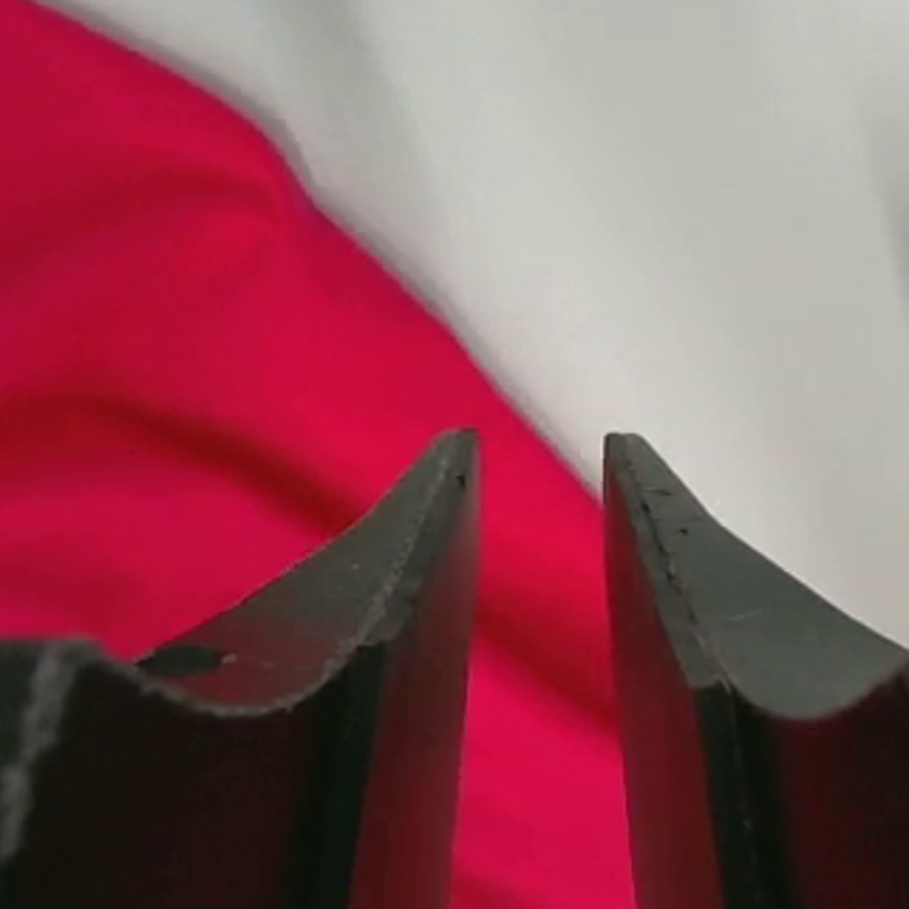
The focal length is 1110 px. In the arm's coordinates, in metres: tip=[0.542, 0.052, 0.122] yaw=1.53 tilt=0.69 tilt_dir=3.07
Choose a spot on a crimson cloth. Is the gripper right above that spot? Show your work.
Crimson cloth: pixel (9, 349)
Going straight down, the gripper lands at: (530, 314)
Gap right in the picture: about -0.111 m
Gap up in the picture: about -0.004 m
Picture right, in the arm's axes = (cos(yaw), sin(yaw)) = (cos(1.53), sin(1.53)) = (0.041, 0.999)
Picture up, in the arm's axes = (-sin(yaw), cos(yaw)) = (-0.999, 0.041)
Move = gap right * picture right + gap up * picture up = -0.111 * (0.041, 0.999) + (-0.004) * (-0.999, 0.041) = (-0.001, -0.111) m
Target = tip + move = (0.542, 0.052) + (-0.001, -0.111) = (0.541, -0.059) m
Length of the move = sqrt((-0.001)^2 + (-0.111)^2) = 0.111 m
Lined up (within 0.02 m)? 0.111 >= 0.02, so no
